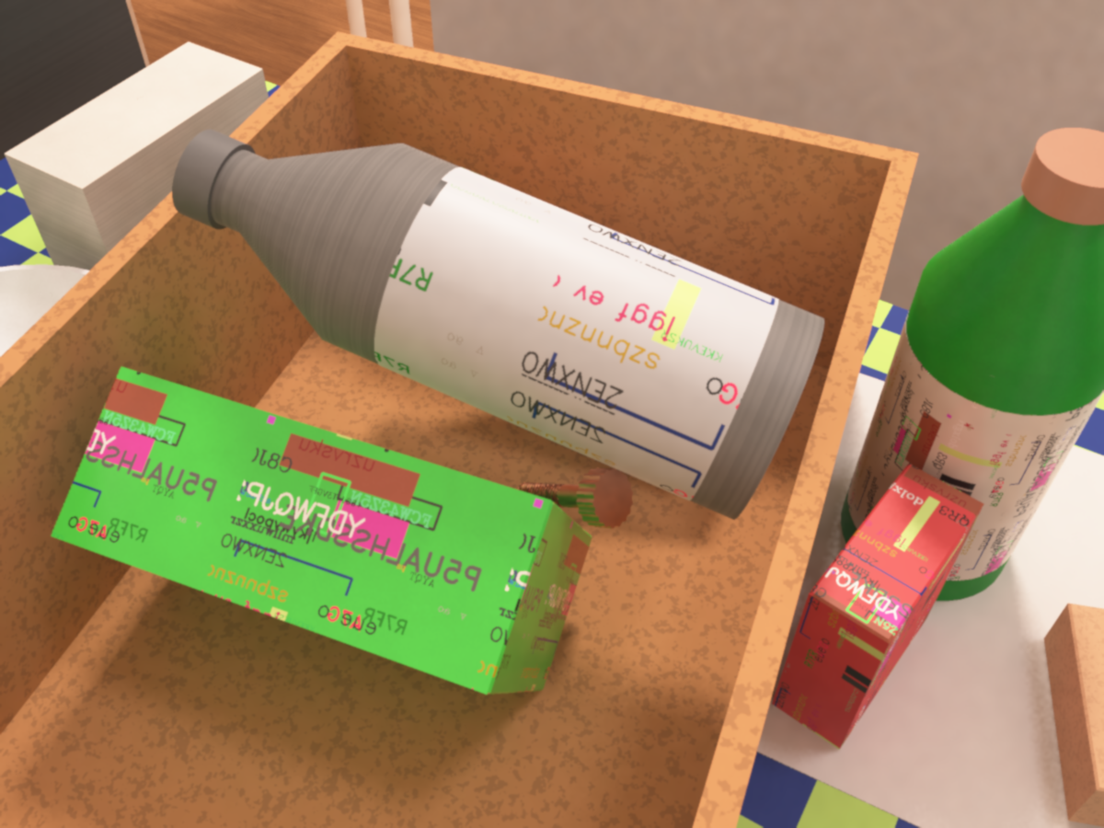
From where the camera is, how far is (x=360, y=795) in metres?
0.368

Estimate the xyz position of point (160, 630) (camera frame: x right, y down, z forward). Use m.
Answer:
(-0.151, 0.083, 0.411)

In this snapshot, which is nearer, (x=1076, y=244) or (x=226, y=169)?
(x=1076, y=244)

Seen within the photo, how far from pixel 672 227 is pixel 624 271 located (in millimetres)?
175

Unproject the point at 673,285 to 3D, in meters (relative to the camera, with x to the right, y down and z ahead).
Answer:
(0.036, -0.038, 0.316)

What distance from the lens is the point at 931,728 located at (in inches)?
15.29

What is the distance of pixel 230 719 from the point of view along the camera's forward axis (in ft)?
1.269

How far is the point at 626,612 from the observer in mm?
417

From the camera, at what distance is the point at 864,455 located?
0.416 metres

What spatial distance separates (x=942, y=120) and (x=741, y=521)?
0.466m

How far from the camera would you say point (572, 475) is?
46.3 cm

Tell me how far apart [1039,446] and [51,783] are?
35.6cm

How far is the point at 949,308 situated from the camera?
34.0 cm

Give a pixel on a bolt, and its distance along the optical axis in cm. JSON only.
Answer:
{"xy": [591, 496], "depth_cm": 33.7}

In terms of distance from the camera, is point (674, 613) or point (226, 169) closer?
point (226, 169)

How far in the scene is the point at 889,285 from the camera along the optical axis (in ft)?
2.935

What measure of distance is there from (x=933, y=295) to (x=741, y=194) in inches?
5.09

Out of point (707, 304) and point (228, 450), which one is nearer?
point (707, 304)
